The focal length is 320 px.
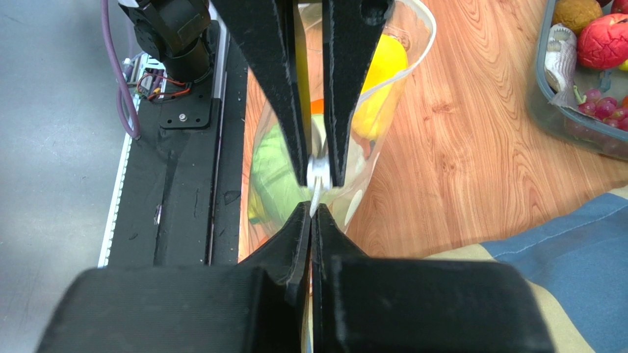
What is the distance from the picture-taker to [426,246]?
0.381 meters

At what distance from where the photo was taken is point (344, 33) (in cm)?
8.8

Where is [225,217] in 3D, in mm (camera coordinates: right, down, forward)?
(-109, 55, 407)

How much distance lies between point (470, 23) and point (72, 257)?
66.6cm

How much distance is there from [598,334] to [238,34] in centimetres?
30.2

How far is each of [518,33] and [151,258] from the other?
632mm

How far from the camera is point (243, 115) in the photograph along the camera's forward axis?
45.9 centimetres

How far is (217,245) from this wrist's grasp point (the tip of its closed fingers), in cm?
27.9

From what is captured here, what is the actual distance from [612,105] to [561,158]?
8.2 centimetres

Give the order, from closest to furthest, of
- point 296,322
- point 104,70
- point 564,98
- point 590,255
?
point 296,322, point 590,255, point 564,98, point 104,70

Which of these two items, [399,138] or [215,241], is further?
[399,138]

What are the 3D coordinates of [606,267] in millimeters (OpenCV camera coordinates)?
(241, 75, 255)

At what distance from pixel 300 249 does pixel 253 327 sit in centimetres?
5.7

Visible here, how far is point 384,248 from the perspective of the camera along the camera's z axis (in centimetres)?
38.2

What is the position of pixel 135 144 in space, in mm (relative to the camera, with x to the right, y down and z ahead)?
(-241, -42, 433)

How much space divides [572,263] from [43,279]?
21.68 inches

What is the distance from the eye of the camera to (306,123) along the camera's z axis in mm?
120

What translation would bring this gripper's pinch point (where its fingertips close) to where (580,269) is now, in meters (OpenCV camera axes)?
(0.225, 0.061, 0.110)

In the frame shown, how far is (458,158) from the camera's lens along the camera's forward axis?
423mm

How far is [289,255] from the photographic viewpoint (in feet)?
0.281

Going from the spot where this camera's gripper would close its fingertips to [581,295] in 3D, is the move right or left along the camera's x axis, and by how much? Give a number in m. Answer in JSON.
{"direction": "right", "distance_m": 0.211}

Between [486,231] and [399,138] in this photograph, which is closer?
[486,231]

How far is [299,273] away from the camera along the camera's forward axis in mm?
73

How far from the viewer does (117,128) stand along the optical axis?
0.446 m

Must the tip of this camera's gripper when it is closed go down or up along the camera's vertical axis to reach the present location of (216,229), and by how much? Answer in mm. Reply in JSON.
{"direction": "down", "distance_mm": 52}

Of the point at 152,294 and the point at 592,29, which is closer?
the point at 152,294

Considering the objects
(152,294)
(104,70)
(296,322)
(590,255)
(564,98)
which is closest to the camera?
(152,294)
